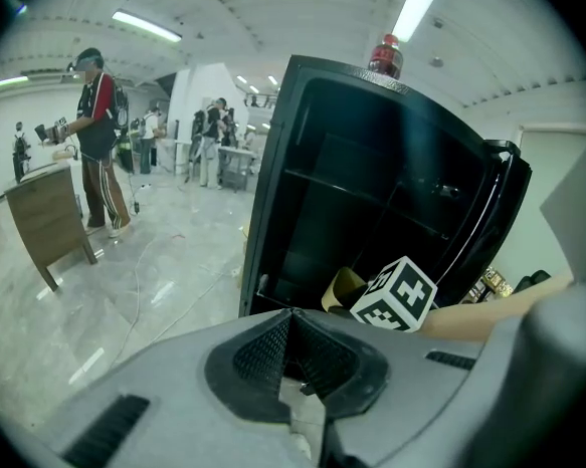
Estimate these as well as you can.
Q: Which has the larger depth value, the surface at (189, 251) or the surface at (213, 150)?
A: The surface at (213, 150)
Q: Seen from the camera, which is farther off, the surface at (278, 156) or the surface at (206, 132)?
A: The surface at (206, 132)
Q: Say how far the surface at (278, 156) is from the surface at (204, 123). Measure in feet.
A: 8.7 feet
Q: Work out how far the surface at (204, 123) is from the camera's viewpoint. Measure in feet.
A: 6.0 feet
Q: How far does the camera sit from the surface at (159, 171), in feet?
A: 8.1 feet
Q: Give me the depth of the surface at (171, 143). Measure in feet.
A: 7.6 feet
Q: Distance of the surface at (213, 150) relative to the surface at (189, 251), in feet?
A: 6.1 feet
